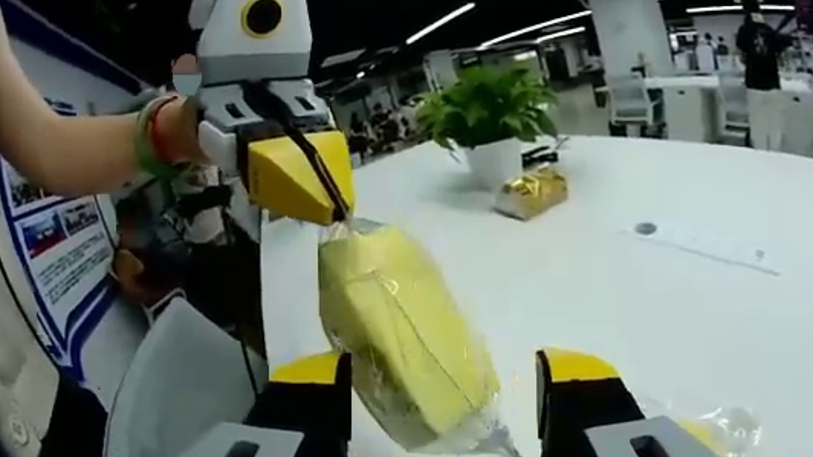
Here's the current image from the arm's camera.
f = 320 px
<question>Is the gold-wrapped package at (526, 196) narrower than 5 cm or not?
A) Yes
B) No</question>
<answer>B)</answer>
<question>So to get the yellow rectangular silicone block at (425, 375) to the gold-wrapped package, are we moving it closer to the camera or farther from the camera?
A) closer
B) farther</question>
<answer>B)</answer>
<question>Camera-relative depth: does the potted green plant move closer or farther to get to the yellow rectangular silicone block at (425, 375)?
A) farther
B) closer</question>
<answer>B)</answer>
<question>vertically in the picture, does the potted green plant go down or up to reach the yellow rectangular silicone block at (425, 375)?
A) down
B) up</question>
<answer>A)</answer>
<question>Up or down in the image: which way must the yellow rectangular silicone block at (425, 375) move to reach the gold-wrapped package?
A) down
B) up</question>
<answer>B)</answer>
